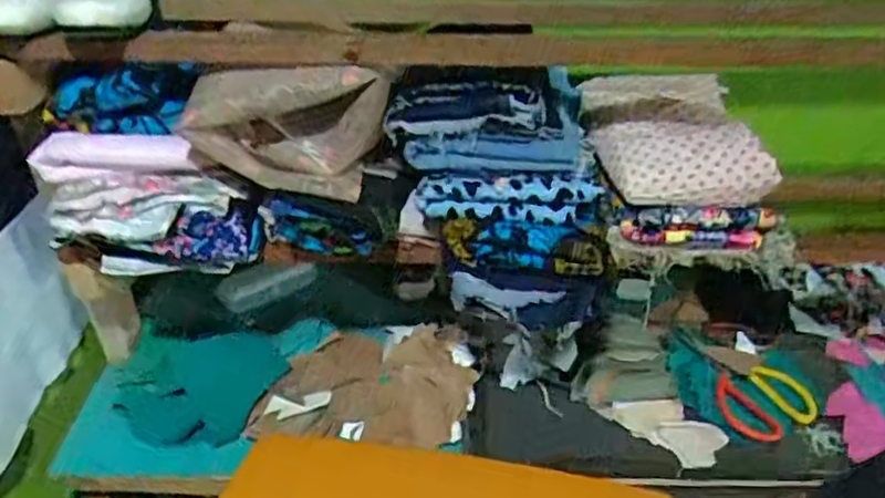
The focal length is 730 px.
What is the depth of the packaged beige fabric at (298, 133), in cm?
76.9
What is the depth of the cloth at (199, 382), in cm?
99.0
